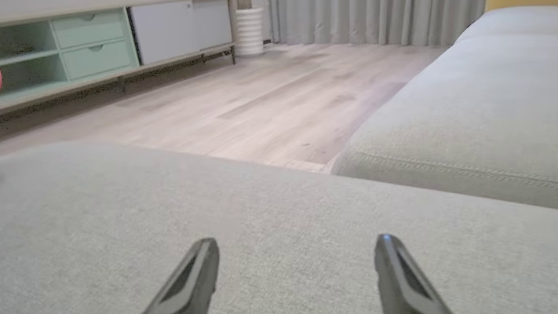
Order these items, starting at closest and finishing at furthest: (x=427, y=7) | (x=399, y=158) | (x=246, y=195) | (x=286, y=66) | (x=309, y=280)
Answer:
(x=309, y=280), (x=246, y=195), (x=399, y=158), (x=286, y=66), (x=427, y=7)

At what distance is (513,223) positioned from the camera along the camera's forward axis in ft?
0.924

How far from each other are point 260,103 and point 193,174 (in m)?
1.694

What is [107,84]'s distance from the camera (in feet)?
8.820

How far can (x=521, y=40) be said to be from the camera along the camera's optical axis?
1.114 metres

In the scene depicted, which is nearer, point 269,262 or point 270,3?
point 269,262

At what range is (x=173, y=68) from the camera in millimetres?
3178

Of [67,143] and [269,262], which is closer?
[269,262]

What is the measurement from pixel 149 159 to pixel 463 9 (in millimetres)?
3359

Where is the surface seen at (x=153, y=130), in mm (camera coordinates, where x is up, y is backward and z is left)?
(114, -1813, 569)

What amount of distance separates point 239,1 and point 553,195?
10.685 ft

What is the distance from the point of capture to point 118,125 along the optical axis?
1921 mm

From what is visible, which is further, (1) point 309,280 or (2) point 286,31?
(2) point 286,31

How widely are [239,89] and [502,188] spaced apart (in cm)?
206.4

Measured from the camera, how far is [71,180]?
41.8 centimetres

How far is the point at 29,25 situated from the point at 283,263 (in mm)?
2253

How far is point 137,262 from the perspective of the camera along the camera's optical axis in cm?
26.3

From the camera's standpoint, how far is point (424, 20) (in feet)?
11.001

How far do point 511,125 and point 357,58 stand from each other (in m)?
2.634

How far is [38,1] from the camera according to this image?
2.234 m

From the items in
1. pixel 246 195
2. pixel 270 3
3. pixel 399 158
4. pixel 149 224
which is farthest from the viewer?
pixel 270 3

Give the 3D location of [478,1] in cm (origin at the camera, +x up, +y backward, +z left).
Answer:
(119.1, -311.6, -153.5)

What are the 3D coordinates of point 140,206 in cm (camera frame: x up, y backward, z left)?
(-4.4, -34.0, 12.1)
